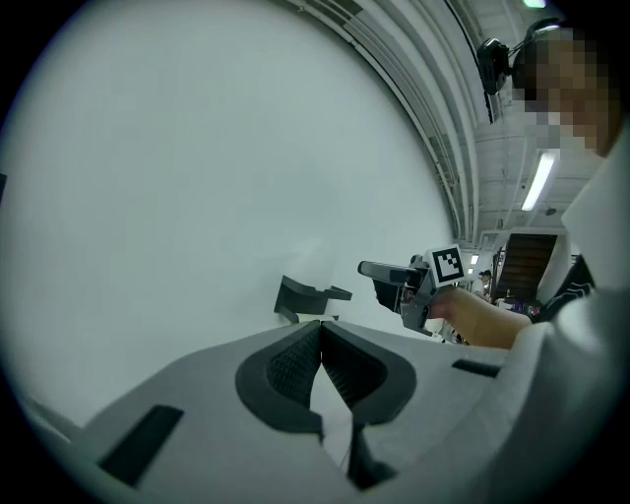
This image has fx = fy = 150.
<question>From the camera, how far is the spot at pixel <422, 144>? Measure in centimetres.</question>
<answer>117.7 cm.</answer>
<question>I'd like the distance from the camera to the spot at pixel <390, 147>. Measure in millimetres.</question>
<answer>689 mm.</answer>
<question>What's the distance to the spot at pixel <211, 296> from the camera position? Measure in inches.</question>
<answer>10.3 in.</answer>
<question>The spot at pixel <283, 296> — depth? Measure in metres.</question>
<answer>0.356 m.</answer>
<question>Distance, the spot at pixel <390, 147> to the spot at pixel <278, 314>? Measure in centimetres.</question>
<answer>96.8 cm.</answer>
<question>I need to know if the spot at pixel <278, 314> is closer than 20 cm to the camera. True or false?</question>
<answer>False.</answer>
